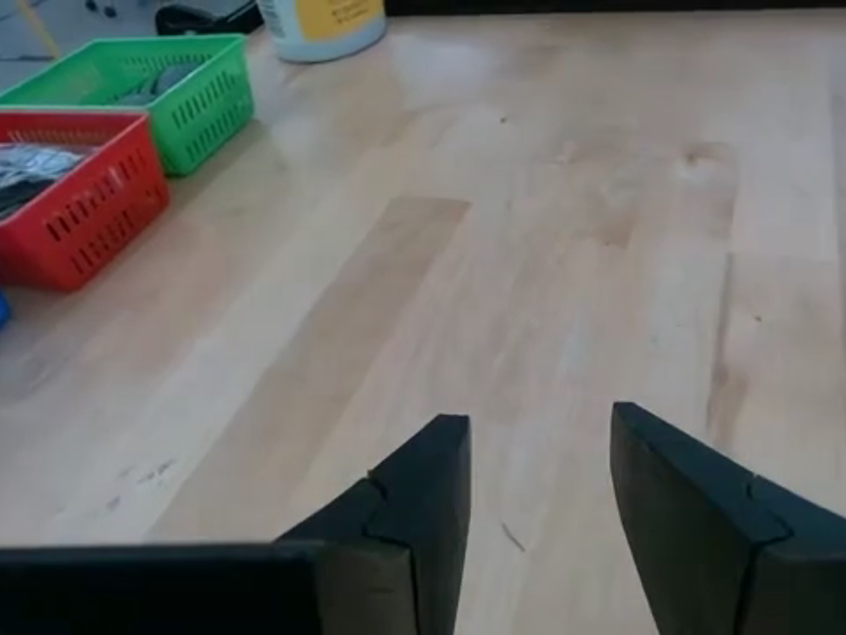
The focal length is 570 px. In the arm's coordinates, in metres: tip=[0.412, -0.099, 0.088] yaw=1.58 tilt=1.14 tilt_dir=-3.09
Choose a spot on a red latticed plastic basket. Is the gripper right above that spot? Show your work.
Red latticed plastic basket: at (66, 219)
Going straight down, the gripper lands at: (544, 607)
Gap right in the picture ≈ -0.241 m
Gap up in the picture ≈ 0.190 m
Picture right, in the arm's axes = (cos(yaw), sin(yaw)) = (cos(1.58), sin(1.58)) = (-0.009, 1.000)
Picture up, in the arm's axes = (-sin(yaw), cos(yaw)) = (-1.000, -0.009)
Move = gap right × picture right + gap up × picture up = -0.241 × (-0.009, 1.000) + 0.190 × (-1.000, -0.009) = (-0.188, -0.243) m
Target = tip + move = (0.412, -0.099) + (-0.188, -0.243) = (0.224, -0.342) m
Length of the move = √((-0.188)² + (-0.243)²) = 0.307 m
Lined up (within 0.02 m)? 0.307 ≥ 0.02, so no
